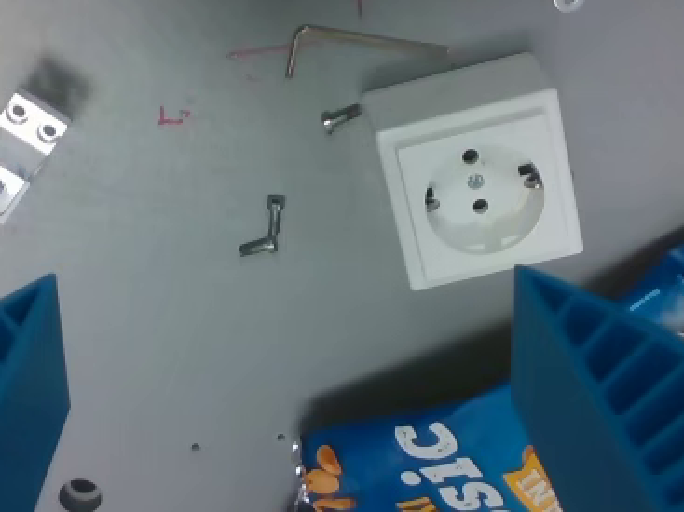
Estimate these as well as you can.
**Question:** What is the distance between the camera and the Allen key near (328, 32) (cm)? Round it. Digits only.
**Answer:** 40

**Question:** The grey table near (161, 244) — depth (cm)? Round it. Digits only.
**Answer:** 44

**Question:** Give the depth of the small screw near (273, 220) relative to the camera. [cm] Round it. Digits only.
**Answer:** 43

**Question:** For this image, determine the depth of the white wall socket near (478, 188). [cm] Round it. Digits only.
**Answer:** 40

